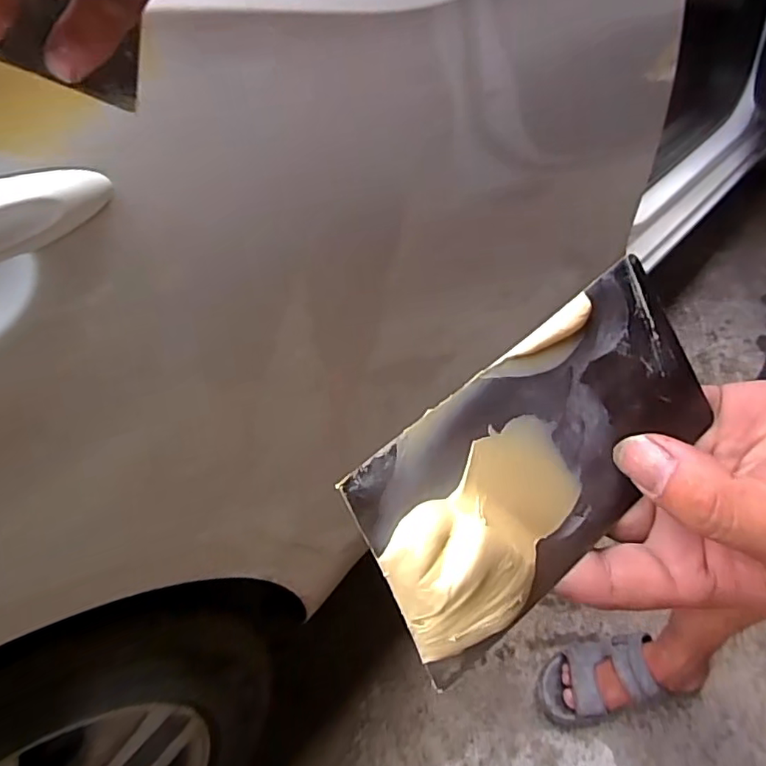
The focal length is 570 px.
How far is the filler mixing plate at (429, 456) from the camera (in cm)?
18.2
